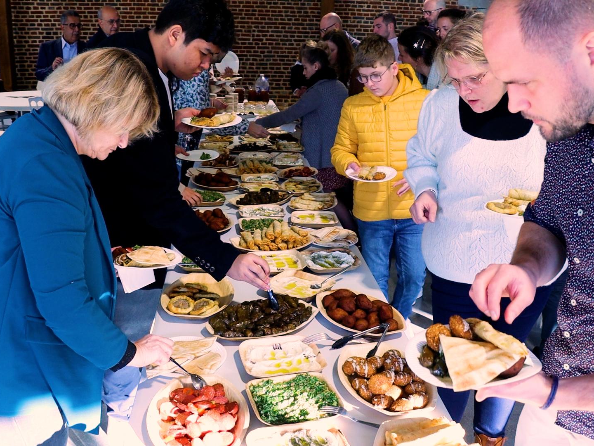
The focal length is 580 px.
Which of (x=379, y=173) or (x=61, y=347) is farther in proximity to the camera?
(x=379, y=173)

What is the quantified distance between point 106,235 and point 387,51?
72.9 inches

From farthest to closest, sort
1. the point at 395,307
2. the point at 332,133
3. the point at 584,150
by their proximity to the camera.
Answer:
the point at 332,133
the point at 395,307
the point at 584,150

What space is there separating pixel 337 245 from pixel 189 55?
1.09 meters

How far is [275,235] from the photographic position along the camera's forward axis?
2726 millimetres

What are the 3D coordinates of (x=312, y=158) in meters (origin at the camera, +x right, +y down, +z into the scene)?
(0.11, -0.47, 4.28)

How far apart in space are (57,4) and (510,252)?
9.89 metres

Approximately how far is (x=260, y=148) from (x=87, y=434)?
2814 millimetres

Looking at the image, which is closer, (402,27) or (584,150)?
(584,150)

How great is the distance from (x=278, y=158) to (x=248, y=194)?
3.55 feet

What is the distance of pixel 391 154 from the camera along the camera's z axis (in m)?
3.08

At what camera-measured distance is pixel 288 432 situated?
4.63 ft

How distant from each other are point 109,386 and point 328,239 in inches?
45.5

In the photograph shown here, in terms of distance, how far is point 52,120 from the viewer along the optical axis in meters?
1.43

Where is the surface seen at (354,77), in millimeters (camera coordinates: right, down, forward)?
(440, -1122, 4463)

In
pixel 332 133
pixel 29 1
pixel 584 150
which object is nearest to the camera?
pixel 584 150

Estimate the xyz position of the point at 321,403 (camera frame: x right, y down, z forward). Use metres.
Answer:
(0.07, 0.47, 1.53)

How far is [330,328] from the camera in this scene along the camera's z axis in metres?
1.96

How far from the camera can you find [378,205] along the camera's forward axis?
3.06m

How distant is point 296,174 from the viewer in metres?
3.96

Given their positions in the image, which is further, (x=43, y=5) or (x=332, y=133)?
(x=43, y=5)

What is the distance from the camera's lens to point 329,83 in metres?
4.17

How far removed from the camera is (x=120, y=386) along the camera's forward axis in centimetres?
250
